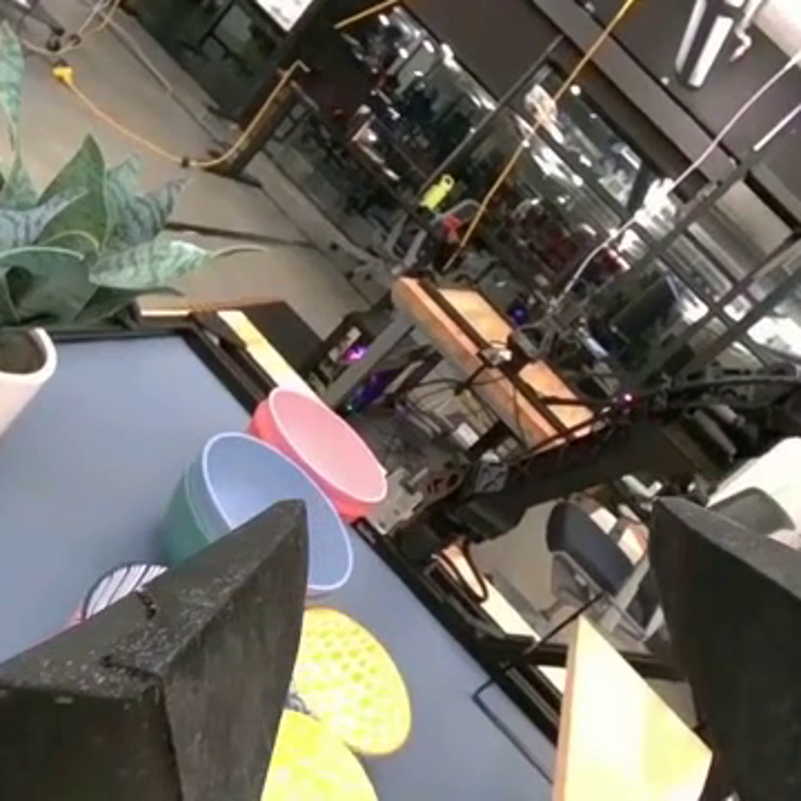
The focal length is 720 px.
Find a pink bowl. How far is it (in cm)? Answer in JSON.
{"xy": [299, 426], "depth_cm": 71.7}
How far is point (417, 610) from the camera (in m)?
0.794
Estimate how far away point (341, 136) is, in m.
4.207
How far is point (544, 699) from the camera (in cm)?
82.6
